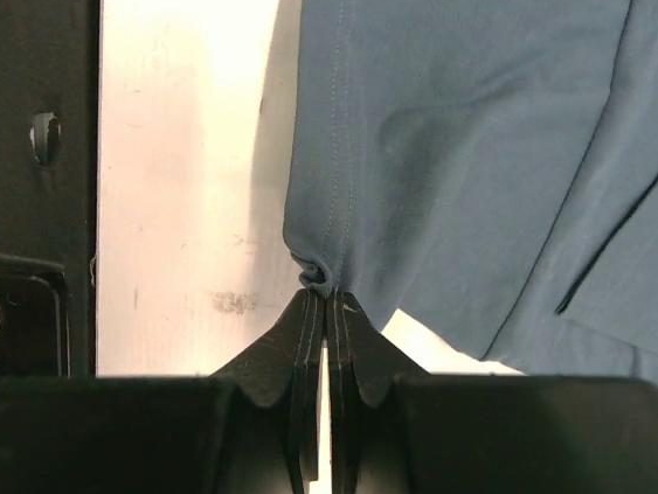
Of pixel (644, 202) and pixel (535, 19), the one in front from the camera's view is pixel (535, 19).
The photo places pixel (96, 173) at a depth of one hundred seventy-one millimetres.
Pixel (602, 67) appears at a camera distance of one hundred eighty-eight millimetres.
